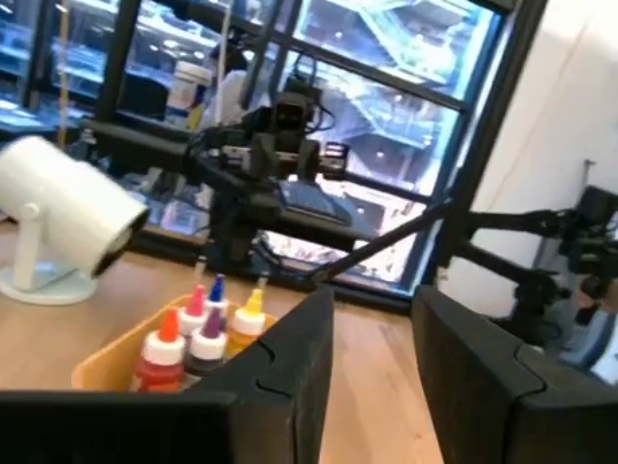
**Question:** what's the forward distance to the small food coloring bottle at x=206, y=349 from the fingertips along the gripper's pointing direction
(A) 36 cm (B) 19 cm
**Answer:** B

**Question:** How far must I push the gripper forward so the fingertips line up with the white cap at x=161, y=351?
(A) 8 cm (B) 34 cm (C) 68 cm (D) 17 cm
**Answer:** D

**Question:** Distance and direction, both horizontal and vertical, from the gripper's aim to the small food coloring bottle at x=206, y=349?
(A) left by 11 cm, then down by 15 cm (B) right by 11 cm, then up by 15 cm (C) left by 11 cm, then up by 15 cm (D) right by 11 cm, then down by 15 cm
**Answer:** A

**Question:** With depth held fixed, what translation aligns the gripper with the white cap at x=161, y=351?
(A) left by 14 cm, then up by 14 cm (B) right by 14 cm, then down by 14 cm (C) left by 14 cm, then down by 14 cm (D) right by 14 cm, then up by 14 cm
**Answer:** C

